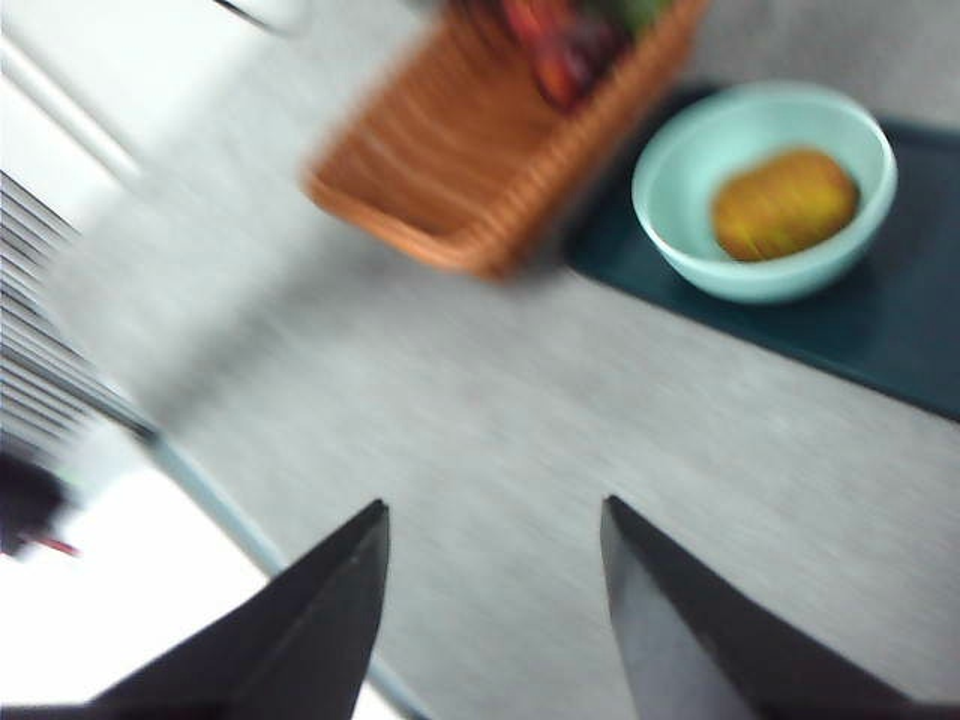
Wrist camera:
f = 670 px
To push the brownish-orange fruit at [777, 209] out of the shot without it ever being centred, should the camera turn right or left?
left
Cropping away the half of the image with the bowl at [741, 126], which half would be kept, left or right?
left
